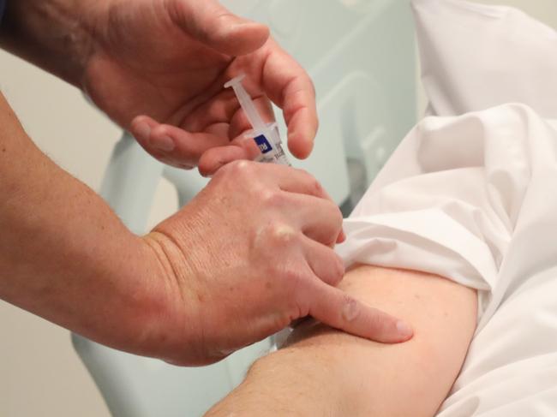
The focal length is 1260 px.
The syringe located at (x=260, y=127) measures 1.7 centimetres across.
